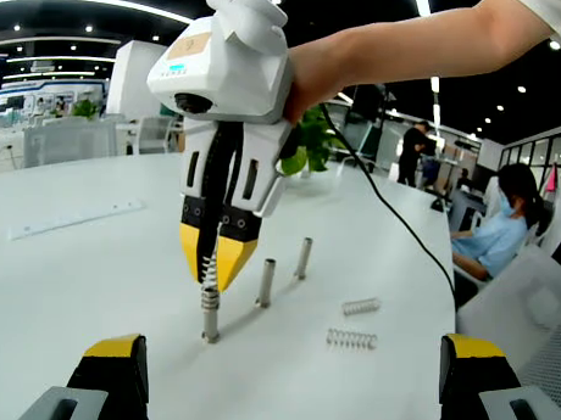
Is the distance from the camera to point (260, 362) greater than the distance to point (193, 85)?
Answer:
Yes
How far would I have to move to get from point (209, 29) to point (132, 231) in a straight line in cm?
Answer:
Approximately 36.1 cm
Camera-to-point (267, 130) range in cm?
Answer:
Approximately 15.9 cm
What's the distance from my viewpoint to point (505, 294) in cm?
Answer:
Approximately 23.1 cm
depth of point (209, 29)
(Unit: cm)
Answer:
Approximately 10.3 cm
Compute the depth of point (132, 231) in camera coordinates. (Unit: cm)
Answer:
Approximately 37.2 cm
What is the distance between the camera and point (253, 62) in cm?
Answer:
Approximately 11.9 cm
